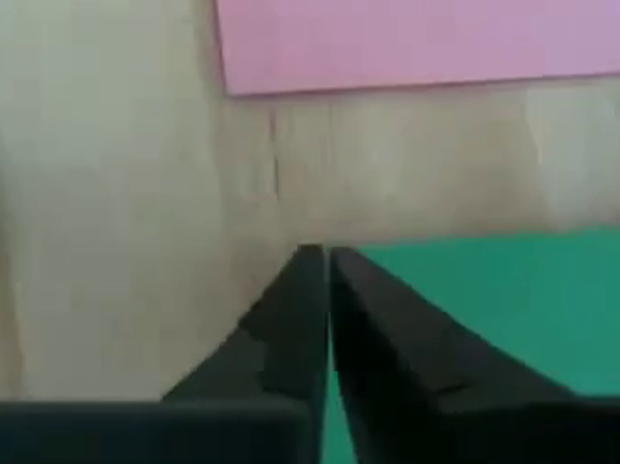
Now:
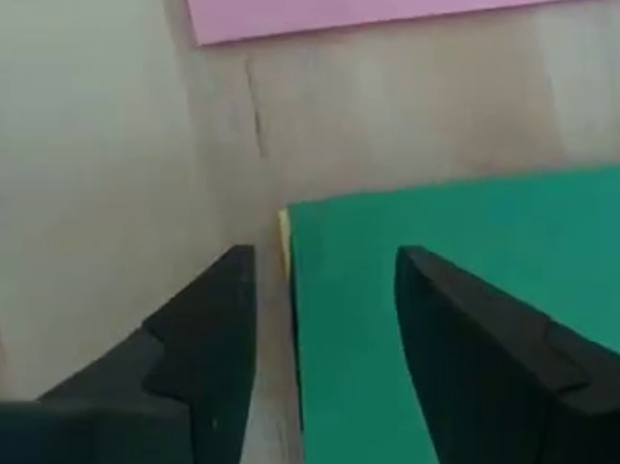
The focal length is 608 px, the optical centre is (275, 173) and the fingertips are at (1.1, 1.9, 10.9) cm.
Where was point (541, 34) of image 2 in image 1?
[529, 106]
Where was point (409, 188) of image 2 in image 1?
[408, 241]
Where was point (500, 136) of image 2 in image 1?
[489, 198]
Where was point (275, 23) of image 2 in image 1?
[299, 80]
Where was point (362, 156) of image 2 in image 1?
[367, 210]
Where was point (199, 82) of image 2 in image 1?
[226, 130]
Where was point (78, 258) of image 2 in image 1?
[102, 290]
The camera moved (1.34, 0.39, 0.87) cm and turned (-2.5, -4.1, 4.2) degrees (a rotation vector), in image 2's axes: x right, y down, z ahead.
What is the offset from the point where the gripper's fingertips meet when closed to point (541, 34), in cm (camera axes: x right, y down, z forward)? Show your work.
In image 1: (529, 106)
Lens distortion: small
With the camera's turn undone = (529, 106) rotated by (2.5, 4.1, -4.2) degrees = (577, 55)
Parallax in x = 577 − 541 = 36 px
Pixels from centre = 577 − 275 = 302 px
Depth = (focal length × move right − pixels from centre × move ahead) ÷ parallax = (608 × 1.34 − 302 × 0.87) ÷ 36 = (814.72 − 262.74) ÷ 36 = 551.98 ÷ 36 = 15.3 cm
Right of the camera = (x − centre x) × depth ÷ focal length = (541 − 275) × 15.3 ÷ 608 = 6.7 cm
Down from the camera = (y − centre y) × depth ÷ focal length = (34 − 173) × 15.3 ÷ 608 = -3.5 cm
Offset = (right, down, depth) − fingertips = (6.7, -3.5, 15.3) − (1.1, 1.9, 10.9) = (5.6, -5.4, 4.4) cm
Would the fingertips close on that exact spot? no
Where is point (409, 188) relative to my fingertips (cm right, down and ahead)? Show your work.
In image 1: (408, 241)
Lens distortion: small
With the camera's turn undone = (408, 241) rotated by (2.5, 4.1, -4.2) degrees = (458, 204)
Parallax in x = 458 − 409 = 49 px
Pixels from centre = 458 − 275 = 183 px
Depth = (focal length × move right − pixels from centre × move ahead) ÷ parallax = (608 × 1.34 − 183 × 0.87) ÷ 49 = (814.72 − 159.21) ÷ 49 = 655.51 ÷ 49 = 13.4 cm
Right of the camera = (x − centre x) × depth ÷ focal length = (409 − 275) × 13.4 ÷ 608 = 3.0 cm
Down from the camera = (y − centre y) × depth ÷ focal length = (188 − 173) × 13.4 ÷ 608 = 0.3 cm
Offset = (right, down, depth) − fingertips = (3.0, 0.3, 13.4) − (1.1, 1.9, 10.9) = (1.9, -1.6, 2.5) cm
Would the fingertips close on that exact spot? no
